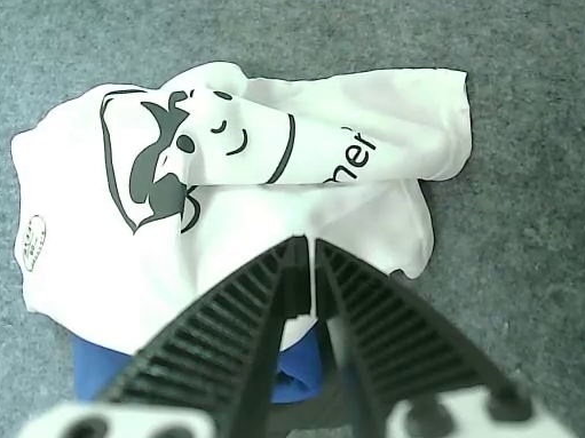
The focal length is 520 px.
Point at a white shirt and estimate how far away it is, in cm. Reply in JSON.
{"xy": [250, 186], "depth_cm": 25.7}
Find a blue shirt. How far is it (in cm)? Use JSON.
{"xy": [290, 381], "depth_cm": 24.1}
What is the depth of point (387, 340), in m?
0.10
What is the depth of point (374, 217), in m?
0.27
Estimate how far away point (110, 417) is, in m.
0.07
